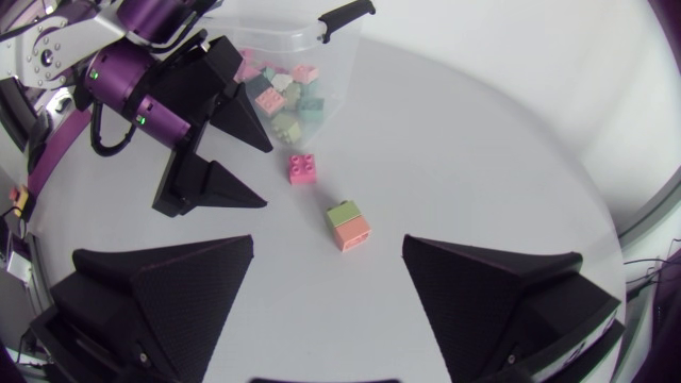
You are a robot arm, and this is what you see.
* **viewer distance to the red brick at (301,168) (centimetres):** 28.9
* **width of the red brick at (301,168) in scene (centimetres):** 3.2
